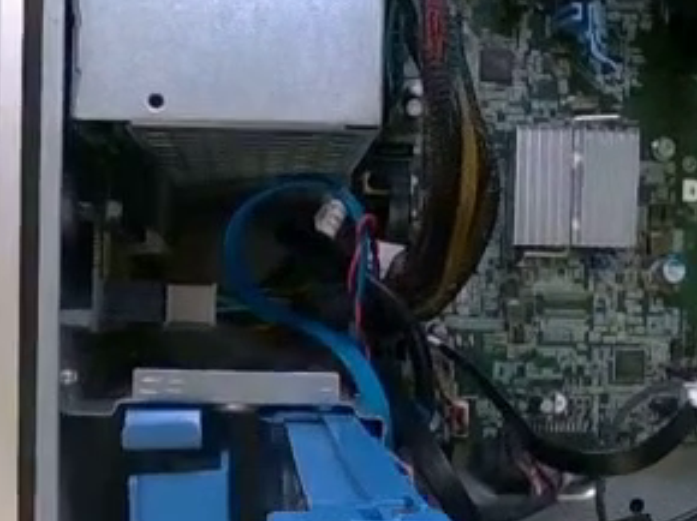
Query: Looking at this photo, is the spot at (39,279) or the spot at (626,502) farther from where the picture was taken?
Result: The spot at (626,502).
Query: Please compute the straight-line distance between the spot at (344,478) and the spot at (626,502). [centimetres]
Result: 23.7 centimeters.
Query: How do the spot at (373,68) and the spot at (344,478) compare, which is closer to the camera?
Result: The spot at (344,478).
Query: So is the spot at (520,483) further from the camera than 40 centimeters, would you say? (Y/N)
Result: N.
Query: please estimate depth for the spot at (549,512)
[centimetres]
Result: 35.3 centimeters.
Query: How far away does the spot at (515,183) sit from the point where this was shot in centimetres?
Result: 33.8 centimeters.
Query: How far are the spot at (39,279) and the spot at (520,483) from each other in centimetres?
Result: 20.9 centimeters.
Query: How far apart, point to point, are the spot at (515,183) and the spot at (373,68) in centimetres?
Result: 15.1 centimeters.
